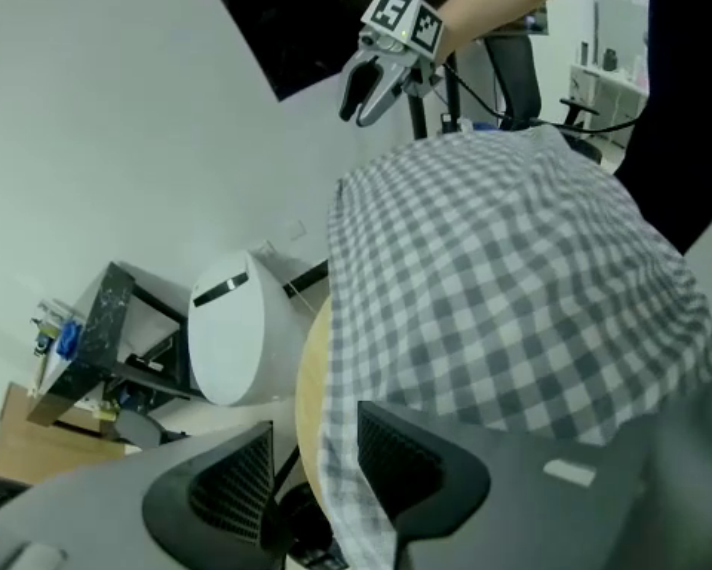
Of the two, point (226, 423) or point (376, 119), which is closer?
point (376, 119)

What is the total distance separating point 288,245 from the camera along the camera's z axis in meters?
1.116

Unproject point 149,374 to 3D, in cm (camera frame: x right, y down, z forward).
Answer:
(-80.3, 35.2, 61.1)

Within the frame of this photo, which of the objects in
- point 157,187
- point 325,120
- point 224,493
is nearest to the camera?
point 224,493

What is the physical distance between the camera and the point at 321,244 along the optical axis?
1216 mm

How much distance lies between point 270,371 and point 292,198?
75.2cm

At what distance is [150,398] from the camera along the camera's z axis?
30.10 inches

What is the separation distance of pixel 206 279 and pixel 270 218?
0.409m

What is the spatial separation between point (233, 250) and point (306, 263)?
41.6 centimetres

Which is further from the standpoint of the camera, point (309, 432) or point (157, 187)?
point (157, 187)

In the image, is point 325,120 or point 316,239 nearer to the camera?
point 325,120

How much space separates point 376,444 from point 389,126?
1.209 meters

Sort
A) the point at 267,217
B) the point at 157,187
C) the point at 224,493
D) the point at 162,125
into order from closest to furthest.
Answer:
1. the point at 224,493
2. the point at 162,125
3. the point at 157,187
4. the point at 267,217

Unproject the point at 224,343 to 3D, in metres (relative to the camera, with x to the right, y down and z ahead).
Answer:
(-0.475, 0.214, 0.710)

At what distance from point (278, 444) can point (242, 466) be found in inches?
42.86

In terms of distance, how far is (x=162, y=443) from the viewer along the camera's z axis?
0.326 metres

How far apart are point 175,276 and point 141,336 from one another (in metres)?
0.512

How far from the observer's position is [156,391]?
0.781m

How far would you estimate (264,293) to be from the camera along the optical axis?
80.0cm

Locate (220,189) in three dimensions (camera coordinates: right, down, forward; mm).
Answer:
(-532, -401, 768)

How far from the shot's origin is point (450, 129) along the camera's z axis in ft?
2.192

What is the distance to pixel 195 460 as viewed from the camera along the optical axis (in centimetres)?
4.8

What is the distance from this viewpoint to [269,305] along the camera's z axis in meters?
0.792
